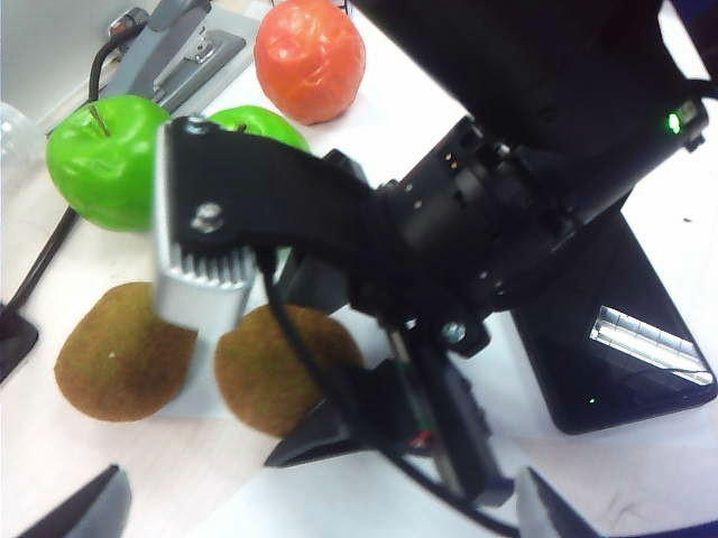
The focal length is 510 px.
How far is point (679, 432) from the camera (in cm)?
24.6
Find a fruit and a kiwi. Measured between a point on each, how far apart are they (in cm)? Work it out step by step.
Fruit: pixel (310, 45), depth ~ 31.3 cm
Kiwi: pixel (123, 361), depth ~ 23.6 cm
Offset across the image ~ 19.6 cm
Depth offset = 31.3 - 23.6 = 7.7 cm
Distance = sqrt(offset across the image**2 + depth offset**2) = sqrt(19.6**2 + 7.7**2) = 21.1 cm
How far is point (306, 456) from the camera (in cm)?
21.5
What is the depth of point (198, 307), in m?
0.14
